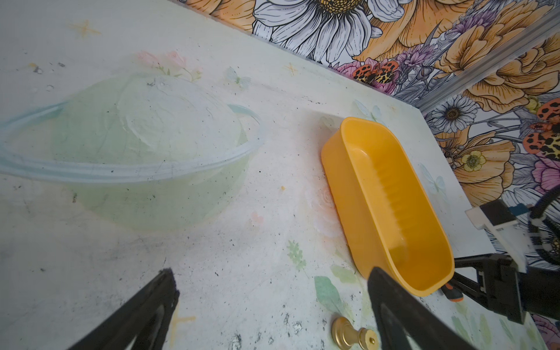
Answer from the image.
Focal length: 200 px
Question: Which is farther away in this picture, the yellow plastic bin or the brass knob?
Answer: The yellow plastic bin.

